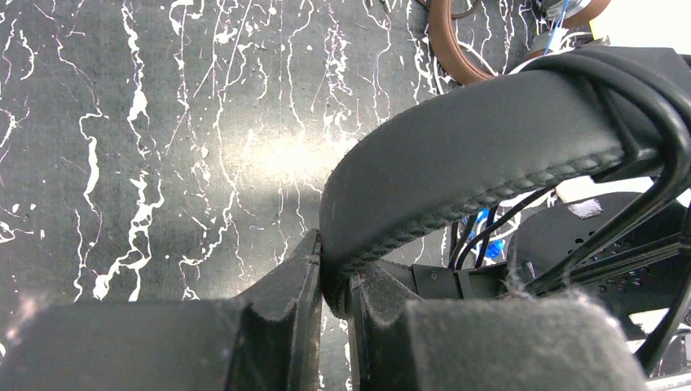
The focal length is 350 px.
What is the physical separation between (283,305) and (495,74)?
17.02 inches

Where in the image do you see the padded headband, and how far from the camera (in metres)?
(473,154), 0.079 metres

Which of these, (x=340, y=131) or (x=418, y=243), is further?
(x=418, y=243)

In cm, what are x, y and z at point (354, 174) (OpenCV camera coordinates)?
(0.4, -0.7, 10.0)

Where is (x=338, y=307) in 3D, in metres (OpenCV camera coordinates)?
(0.000, 0.037, 0.121)

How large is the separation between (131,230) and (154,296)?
0.06 m

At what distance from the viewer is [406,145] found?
90 mm

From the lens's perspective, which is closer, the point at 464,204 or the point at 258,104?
the point at 464,204

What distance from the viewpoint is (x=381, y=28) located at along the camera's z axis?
37.6 cm

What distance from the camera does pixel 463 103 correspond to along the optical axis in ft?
0.28

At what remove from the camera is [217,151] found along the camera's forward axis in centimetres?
33.1

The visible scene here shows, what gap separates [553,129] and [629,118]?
0.01 meters

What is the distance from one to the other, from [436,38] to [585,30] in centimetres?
22.8

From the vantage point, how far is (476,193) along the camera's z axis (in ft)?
0.25

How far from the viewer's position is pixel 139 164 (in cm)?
31.2

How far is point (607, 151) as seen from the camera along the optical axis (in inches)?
2.89

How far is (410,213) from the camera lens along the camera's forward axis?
3.29 inches
